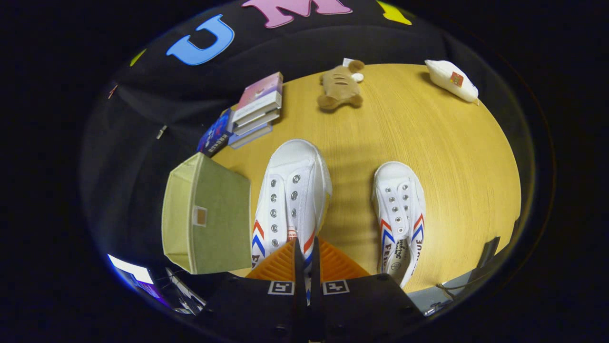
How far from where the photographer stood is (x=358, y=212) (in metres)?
0.273

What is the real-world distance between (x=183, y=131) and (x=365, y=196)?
1.165 m

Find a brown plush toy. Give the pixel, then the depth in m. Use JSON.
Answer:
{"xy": [340, 88], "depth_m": 0.342}

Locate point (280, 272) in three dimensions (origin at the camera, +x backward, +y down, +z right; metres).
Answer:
(-0.083, 0.071, -0.019)

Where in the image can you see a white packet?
(452, 79)

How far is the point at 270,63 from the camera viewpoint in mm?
510

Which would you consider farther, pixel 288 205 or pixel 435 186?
pixel 435 186

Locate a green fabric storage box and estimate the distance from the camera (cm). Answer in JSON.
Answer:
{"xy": [214, 224], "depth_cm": 25.9}

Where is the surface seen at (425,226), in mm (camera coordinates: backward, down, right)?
(-206, 99, 204)

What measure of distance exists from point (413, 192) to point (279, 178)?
0.187m

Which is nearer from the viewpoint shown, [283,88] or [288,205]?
[288,205]

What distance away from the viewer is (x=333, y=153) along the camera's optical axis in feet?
1.123

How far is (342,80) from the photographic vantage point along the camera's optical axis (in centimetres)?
34.8

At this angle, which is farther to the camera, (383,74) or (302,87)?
(302,87)

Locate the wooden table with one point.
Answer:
[443, 152]

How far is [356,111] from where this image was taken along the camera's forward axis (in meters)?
0.359

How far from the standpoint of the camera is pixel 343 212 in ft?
0.939

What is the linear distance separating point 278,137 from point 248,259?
39.3 cm

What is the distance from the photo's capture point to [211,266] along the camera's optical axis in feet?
0.696

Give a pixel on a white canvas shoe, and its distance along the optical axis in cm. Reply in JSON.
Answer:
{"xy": [290, 190], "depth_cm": 15.0}

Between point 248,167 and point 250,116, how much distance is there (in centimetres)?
17.8

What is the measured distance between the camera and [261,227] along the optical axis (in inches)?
5.80
